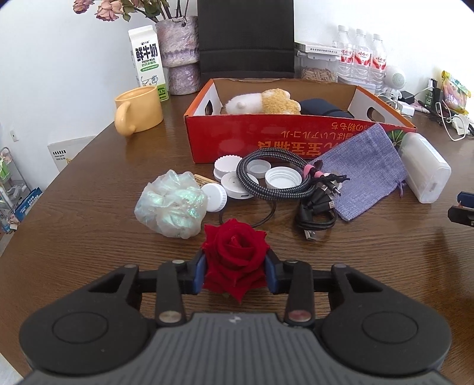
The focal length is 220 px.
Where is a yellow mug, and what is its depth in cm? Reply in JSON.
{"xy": [139, 111], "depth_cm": 38.0}
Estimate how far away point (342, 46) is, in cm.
48.8
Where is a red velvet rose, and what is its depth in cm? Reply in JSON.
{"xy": [234, 249], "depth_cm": 12.8}
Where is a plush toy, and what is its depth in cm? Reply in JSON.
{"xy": [275, 100], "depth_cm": 33.9}
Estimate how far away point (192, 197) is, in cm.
18.4
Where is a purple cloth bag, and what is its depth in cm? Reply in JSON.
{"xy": [369, 159], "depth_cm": 24.8}
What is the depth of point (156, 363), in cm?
3.9
